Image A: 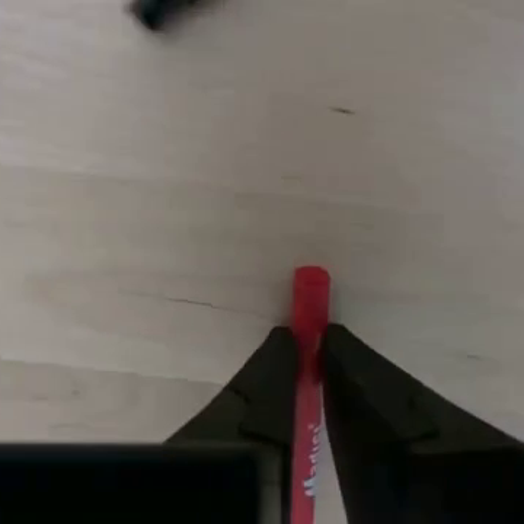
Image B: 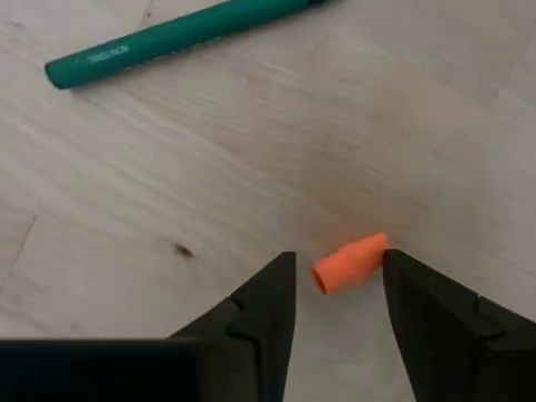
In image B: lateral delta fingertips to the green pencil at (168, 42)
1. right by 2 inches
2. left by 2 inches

2

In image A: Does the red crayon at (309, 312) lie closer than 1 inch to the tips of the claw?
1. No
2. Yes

2

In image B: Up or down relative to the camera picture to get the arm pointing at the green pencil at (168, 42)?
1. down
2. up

2

